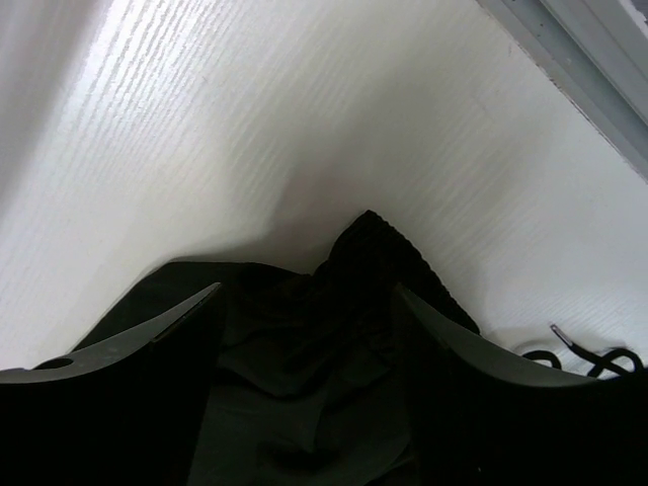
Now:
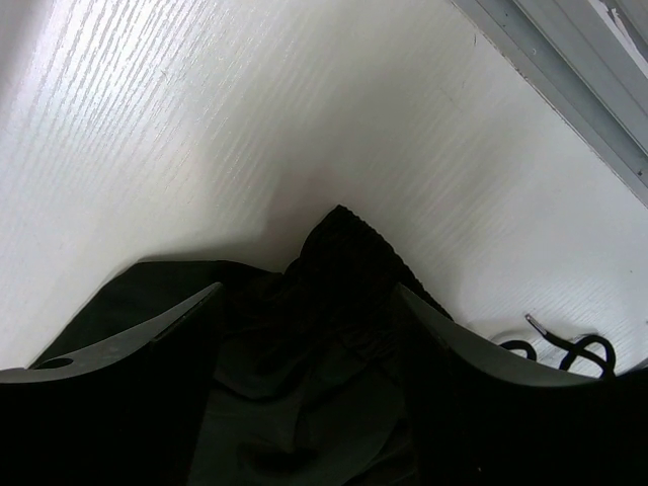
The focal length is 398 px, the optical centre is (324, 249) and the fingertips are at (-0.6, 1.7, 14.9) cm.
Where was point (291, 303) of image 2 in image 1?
[320, 305]
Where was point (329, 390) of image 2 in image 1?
[353, 392]
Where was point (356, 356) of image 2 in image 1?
[381, 359]
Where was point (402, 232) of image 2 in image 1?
[430, 238]
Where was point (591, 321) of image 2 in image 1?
[619, 334]
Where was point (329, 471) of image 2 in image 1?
[349, 472]
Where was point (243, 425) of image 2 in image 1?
[267, 423]
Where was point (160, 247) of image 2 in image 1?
[194, 247]
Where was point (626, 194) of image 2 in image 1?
out of view
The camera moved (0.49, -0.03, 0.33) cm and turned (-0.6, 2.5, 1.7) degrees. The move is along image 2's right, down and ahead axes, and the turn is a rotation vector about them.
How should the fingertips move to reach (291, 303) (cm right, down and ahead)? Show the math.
Same point in image 1: (320, 305)
Lens distortion: small
With the camera's turn undone = (320, 305) rotated by (0.6, -2.5, -1.7) degrees = (304, 301)
Disparity in x = 304 - 291 = 13 px
Pixels from centre = 304 - 324 = -20 px
Depth = (focal length × move right - pixels from centre × move ahead) / disparity = (398 × 0.49 - (-20) × 0.33) / 13 = (195.02 - (-6.6)) / 13 = 201.62 / 13 = 15.5 cm
Right of the camera = (x - centre x) × depth / focal length = (291 - 324) × 15.5 / 398 = -1.3 cm
Down from the camera = (y - centre y) × depth / focal length = (303 - 249) × 15.5 / 398 = 2.1 cm
From the fingertips = (right, down, depth) - fingertips = (-1.3, 2.1, 15.5) - (-0.6, 1.7, 14.9) = (-0.7, 0.4, 0.6) cm
Is that point where the fingertips would close? yes
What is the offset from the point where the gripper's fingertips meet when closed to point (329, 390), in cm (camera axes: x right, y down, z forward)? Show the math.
Same point in image 1: (353, 392)
Lens distortion: small
With the camera's turn undone = (353, 392) rotated by (0.6, -2.5, -1.7) degrees = (340, 386)
Disparity in x = 340 - 329 = 11 px
Pixels from centre = 340 - 324 = 16 px
Depth = (focal length × move right - pixels from centre × move ahead) / disparity = (398 × 0.49 - 16 × 0.33) / 11 = (195.02 - 5.28) / 11 = 189.74 / 11 = 17.2 cm
Right of the camera = (x - centre x) × depth / focal length = (329 - 324) × 17.2 / 398 = 0.2 cm
Down from the camera = (y - centre y) × depth / focal length = (390 - 249) × 17.2 / 398 = 6.1 cm
From the fingertips = (right, down, depth) - fingertips = (0.2, 6.1, 17.2) - (-0.6, 1.7, 14.9) = (0.8, 4.4, 2.3) cm
Is that point where the fingertips would close? no
